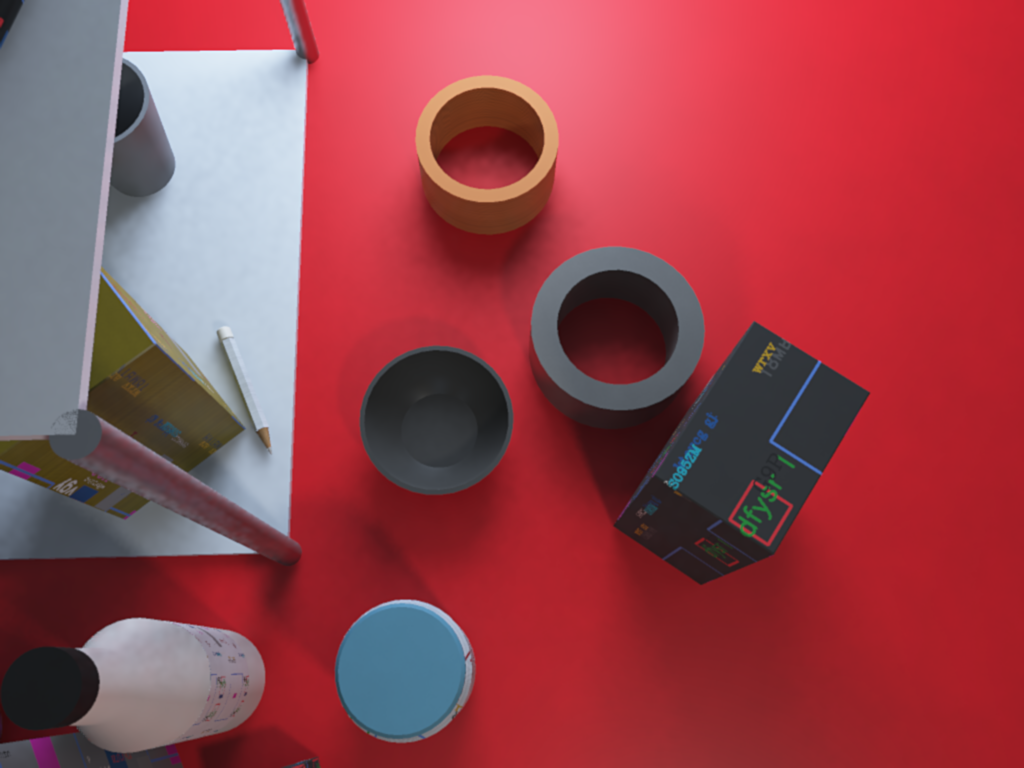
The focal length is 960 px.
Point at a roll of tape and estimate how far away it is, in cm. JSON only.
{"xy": [481, 111], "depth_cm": 67.3}
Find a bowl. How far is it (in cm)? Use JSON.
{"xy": [436, 420], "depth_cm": 62.5}
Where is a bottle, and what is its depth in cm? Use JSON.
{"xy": [138, 685], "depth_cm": 41.3}
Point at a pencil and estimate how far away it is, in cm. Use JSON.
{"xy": [244, 385], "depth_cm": 61.9}
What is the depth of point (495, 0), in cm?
72.2
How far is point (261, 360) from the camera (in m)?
0.633
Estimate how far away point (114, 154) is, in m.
0.598
